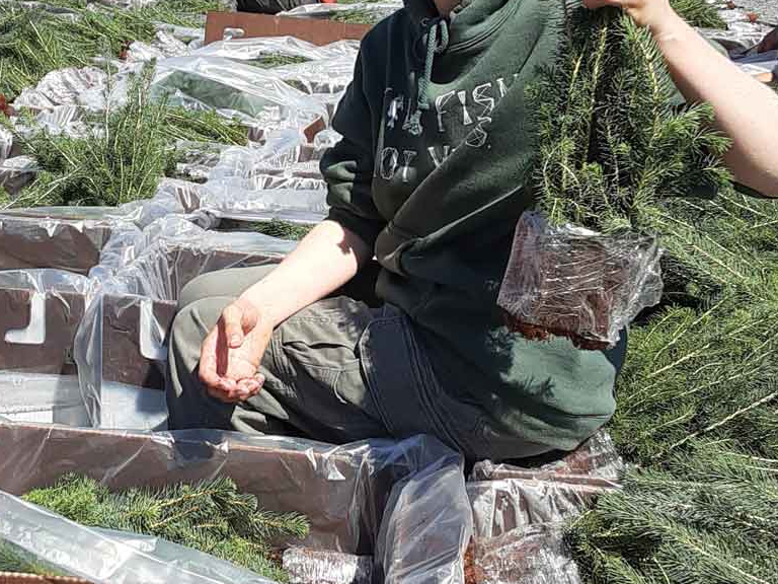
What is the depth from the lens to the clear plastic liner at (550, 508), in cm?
177.8
